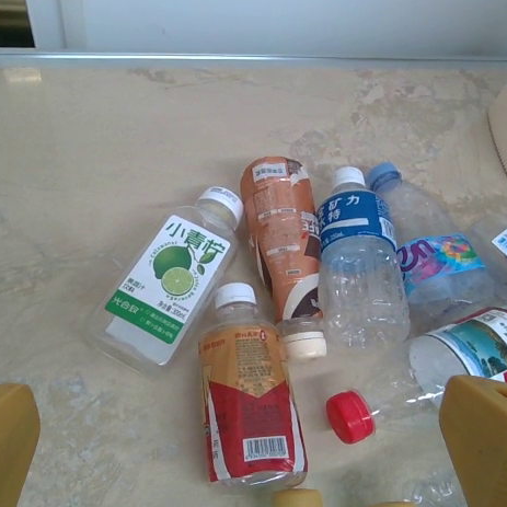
Q1. Suppose the red-labelled bottle near column 250, row 403 gets packed so it sits right over the loose red cap near column 350, row 416. In the photo, does the red-labelled bottle near column 250, row 403 move right or left?
(1) right
(2) left
A1. 1

Q2. If a strip of tape covers one side edge of the picture far enough to hide the loose red cap near column 350, row 416 but not the red-labelled bottle near column 250, row 403, which edge is it on: left or right?
(1) right
(2) left
A2. 1

